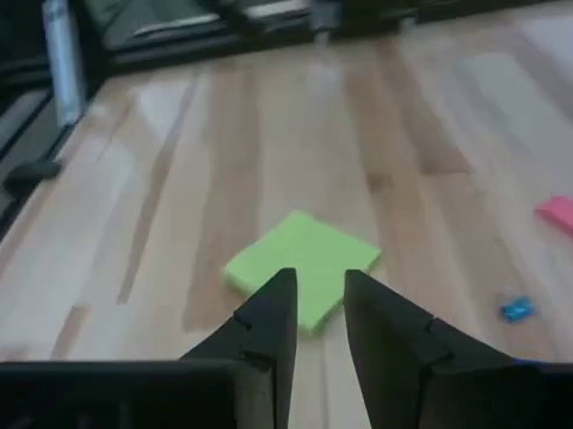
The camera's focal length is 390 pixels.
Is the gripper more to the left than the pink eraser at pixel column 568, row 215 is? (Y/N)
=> Y
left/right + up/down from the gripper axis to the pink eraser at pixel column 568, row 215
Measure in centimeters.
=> Right by 17.2 cm / down by 3.0 cm.
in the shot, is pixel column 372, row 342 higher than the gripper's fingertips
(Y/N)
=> N.
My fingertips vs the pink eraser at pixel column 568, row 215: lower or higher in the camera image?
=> Lower.
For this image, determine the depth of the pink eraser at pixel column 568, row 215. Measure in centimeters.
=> 24.9 cm.
